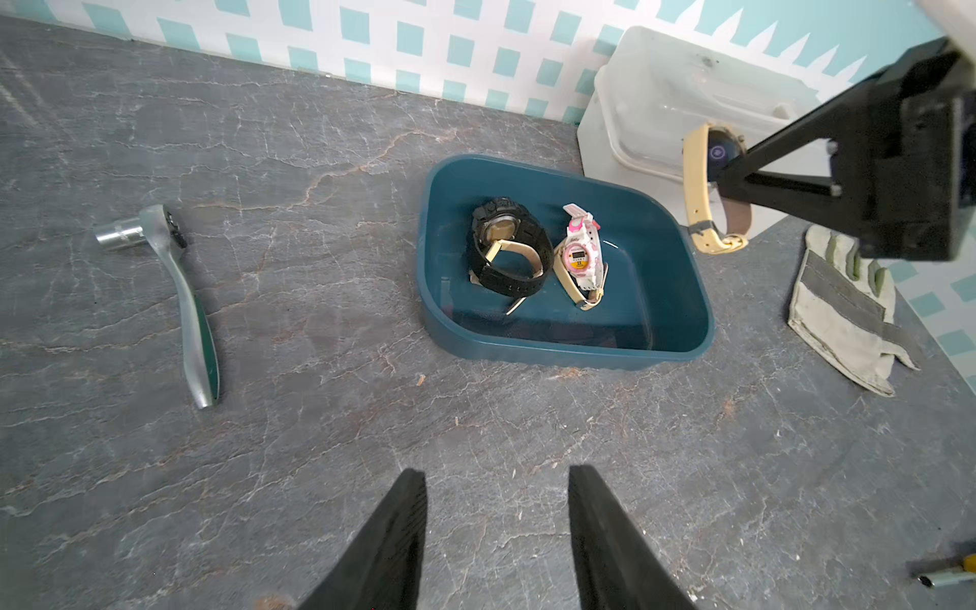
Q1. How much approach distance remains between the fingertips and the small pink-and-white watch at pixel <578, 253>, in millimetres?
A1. The fingertips would draw even with the small pink-and-white watch at pixel <578, 253> after a forward move of 232mm.

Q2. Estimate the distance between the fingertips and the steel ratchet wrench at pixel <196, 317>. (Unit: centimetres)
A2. The Euclidean distance from the gripper fingertips to the steel ratchet wrench at pixel <196, 317> is 23.4cm.

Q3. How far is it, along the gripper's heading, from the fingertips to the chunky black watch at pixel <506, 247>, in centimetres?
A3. Projected onto the approach axis, the distance from the fingertips to the chunky black watch at pixel <506, 247> comes to 23.9cm.

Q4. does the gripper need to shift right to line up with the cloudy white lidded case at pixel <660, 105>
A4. Yes

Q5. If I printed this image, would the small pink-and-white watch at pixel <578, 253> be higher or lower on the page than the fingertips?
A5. In the image, the small pink-and-white watch at pixel <578, 253> appears higher than the fingertips.

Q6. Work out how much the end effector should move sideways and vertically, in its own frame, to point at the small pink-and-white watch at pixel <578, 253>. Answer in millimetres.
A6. The alignment correction needed for the small pink-and-white watch at pixel <578, 253> in the gripper's own frame is 78mm to the right and 21mm down.

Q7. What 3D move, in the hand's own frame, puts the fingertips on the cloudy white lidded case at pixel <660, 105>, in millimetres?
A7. The fingertips will meet the cloudy white lidded case at pixel <660, 105> after a gripper-frame move of 155mm to the right, 91mm up and 293mm forward.

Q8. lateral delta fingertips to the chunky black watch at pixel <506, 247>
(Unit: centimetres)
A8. The sideways correction needed to align the end effector with the chunky black watch at pixel <506, 247> is 1.3cm to the right.

